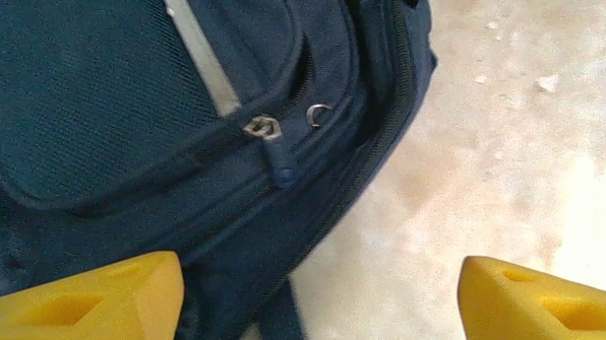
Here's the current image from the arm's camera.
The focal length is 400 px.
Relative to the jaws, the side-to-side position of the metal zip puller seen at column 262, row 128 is 2.4 cm to the left.
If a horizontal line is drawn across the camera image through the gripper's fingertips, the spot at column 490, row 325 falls below it.
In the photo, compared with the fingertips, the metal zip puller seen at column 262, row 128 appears higher.
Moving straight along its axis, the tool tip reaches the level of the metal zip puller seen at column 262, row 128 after 8.4 cm.
